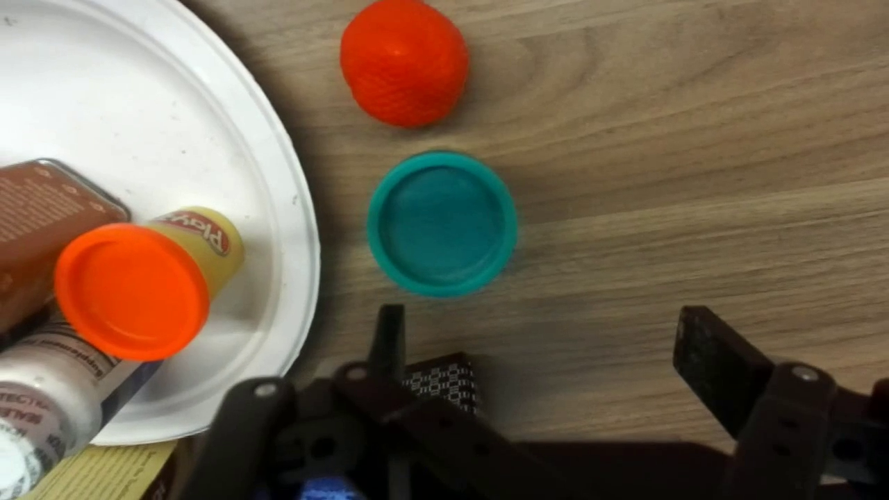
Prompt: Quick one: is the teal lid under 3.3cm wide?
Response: no

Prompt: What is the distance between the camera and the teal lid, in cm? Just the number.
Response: 17.7

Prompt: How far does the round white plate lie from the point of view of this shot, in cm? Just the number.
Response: 20.7

